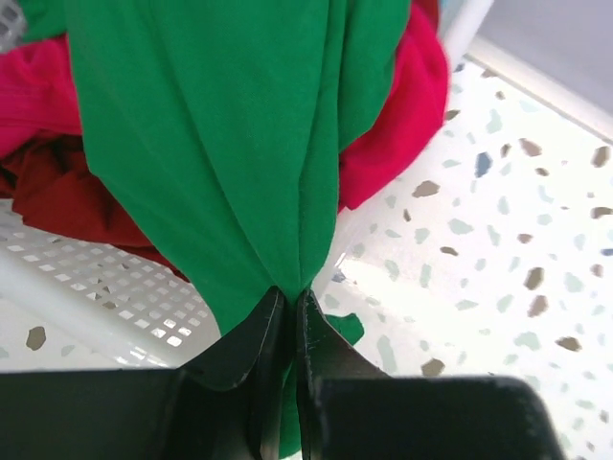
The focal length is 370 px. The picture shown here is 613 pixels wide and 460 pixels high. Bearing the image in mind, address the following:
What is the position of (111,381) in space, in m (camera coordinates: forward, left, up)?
(0.033, 0.018, -0.013)

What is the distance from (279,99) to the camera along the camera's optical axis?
5.61 inches

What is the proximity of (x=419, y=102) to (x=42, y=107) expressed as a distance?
0.213 metres

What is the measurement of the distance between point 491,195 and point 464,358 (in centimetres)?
13.6

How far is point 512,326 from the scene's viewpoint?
30.4cm

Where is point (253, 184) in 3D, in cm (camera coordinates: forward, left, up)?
(14.3, 2.3, 1.9)

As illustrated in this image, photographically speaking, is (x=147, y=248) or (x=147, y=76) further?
(x=147, y=248)

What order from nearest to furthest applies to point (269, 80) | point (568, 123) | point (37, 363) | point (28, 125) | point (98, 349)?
point (269, 80) < point (98, 349) < point (28, 125) < point (37, 363) < point (568, 123)

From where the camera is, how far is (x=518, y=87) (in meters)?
0.316

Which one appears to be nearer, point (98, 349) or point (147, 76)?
point (147, 76)

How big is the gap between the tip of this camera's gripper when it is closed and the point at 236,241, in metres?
0.031

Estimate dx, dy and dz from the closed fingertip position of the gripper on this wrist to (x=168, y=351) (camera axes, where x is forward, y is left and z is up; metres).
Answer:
(0.047, 0.068, -0.038)

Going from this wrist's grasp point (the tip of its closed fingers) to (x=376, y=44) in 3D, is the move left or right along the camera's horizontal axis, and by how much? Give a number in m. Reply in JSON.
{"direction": "right", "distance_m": 0.036}

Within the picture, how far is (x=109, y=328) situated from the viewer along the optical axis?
0.635 ft

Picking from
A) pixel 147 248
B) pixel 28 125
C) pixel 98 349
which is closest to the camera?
pixel 98 349

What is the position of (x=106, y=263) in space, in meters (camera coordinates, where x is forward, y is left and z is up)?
(0.240, 0.133, -0.019)

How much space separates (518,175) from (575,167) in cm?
5.0

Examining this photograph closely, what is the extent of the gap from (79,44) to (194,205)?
94mm

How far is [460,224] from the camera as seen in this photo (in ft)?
1.008

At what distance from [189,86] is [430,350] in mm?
261

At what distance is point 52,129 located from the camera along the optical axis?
223mm

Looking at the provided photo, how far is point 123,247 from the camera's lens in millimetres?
256

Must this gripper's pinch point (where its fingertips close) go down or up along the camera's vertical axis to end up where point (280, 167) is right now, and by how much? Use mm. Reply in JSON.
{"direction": "up", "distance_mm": 49}

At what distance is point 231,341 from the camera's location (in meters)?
0.090

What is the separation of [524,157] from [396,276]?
0.487 feet

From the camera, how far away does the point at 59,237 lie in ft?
0.769
